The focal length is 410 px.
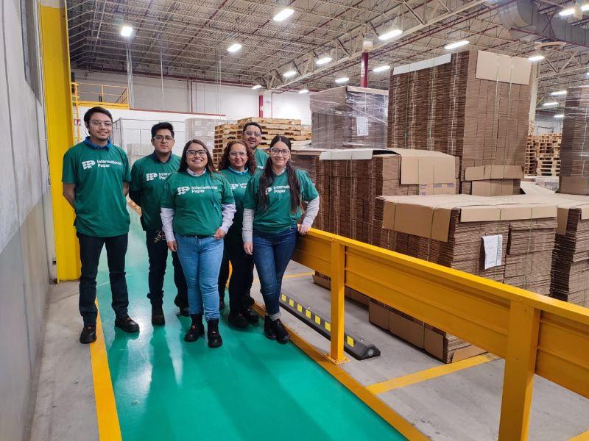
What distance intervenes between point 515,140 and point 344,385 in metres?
3.60

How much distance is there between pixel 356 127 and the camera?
630 centimetres

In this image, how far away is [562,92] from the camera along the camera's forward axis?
24344 mm

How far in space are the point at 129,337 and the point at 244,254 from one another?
1.38m

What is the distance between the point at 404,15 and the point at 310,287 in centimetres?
1243

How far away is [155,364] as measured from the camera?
3451mm

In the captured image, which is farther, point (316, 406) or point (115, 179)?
point (115, 179)

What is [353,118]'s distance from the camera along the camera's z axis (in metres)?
6.32

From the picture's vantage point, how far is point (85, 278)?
12.3 feet

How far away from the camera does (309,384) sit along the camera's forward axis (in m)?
3.14

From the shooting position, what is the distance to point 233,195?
3861mm

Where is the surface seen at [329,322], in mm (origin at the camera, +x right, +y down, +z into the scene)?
(346, 1008, 4008)

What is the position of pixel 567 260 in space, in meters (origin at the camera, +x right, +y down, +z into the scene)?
(2.62, 0.38, 3.89)

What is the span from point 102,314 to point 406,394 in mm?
3401

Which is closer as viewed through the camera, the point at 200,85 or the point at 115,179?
the point at 115,179

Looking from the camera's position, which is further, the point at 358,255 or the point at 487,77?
the point at 487,77

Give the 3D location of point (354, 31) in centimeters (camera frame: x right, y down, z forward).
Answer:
(250, -788, 1691)

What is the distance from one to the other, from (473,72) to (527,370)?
11.6 ft

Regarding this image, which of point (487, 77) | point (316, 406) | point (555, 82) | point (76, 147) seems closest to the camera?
point (316, 406)

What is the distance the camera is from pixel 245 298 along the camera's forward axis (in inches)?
175

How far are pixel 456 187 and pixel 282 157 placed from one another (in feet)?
7.64

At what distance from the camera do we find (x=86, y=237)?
3629 mm

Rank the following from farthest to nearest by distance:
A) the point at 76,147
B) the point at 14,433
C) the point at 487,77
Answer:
the point at 487,77
the point at 76,147
the point at 14,433
